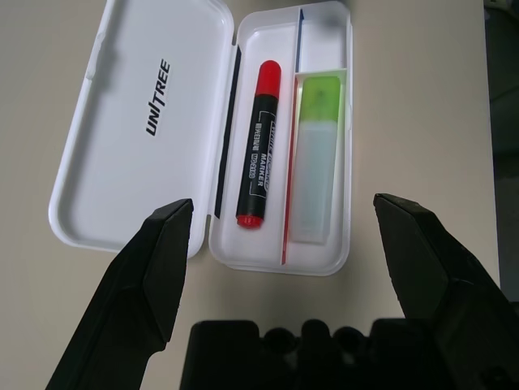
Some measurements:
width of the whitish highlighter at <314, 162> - 1.0 inches.
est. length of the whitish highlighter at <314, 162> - 4.4 inches.
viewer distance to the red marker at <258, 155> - 8.3 inches.
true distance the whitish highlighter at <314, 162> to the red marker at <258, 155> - 1.4 inches.
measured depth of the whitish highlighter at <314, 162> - 8.2 inches.
